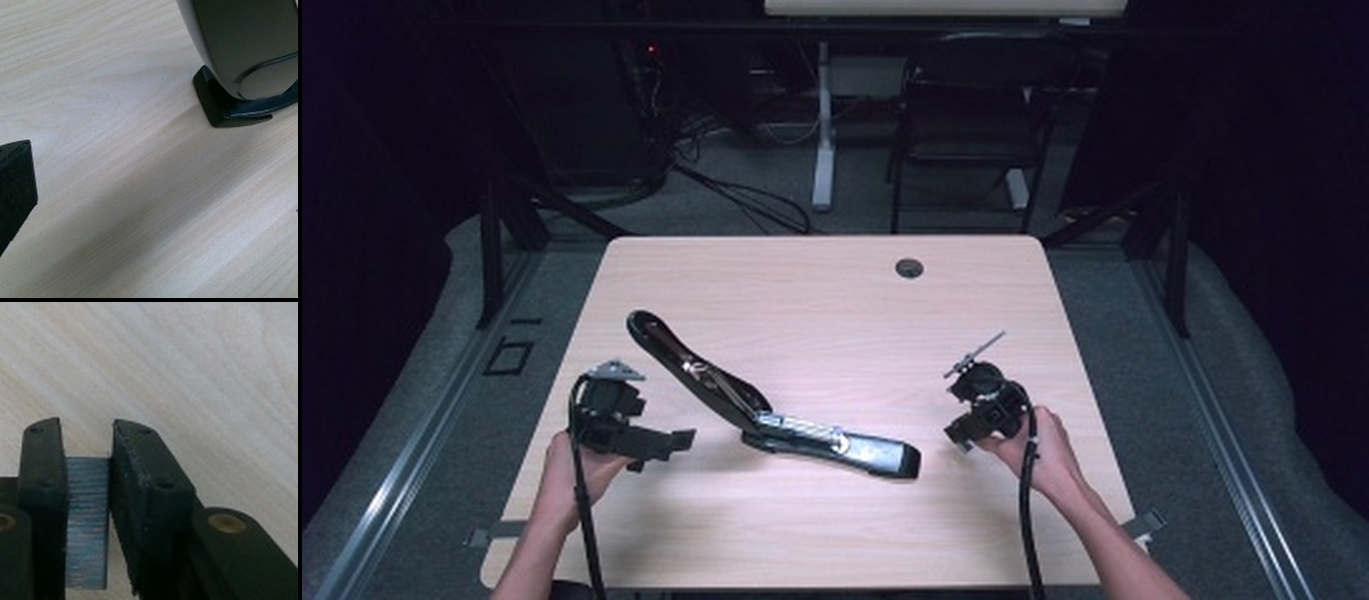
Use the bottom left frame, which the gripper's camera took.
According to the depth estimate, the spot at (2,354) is one hundred thirty millimetres from the camera.
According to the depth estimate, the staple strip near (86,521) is one hundred one millimetres from the camera.
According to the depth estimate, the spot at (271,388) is one hundred forty-one millimetres from the camera.
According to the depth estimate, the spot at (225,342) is one hundred thirty-nine millimetres from the camera.
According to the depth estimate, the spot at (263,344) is one hundred forty-one millimetres from the camera.
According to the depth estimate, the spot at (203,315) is one hundred thirty-eight millimetres from the camera.
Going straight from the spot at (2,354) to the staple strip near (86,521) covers sixty-three millimetres.
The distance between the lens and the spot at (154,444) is ninety-three millimetres.
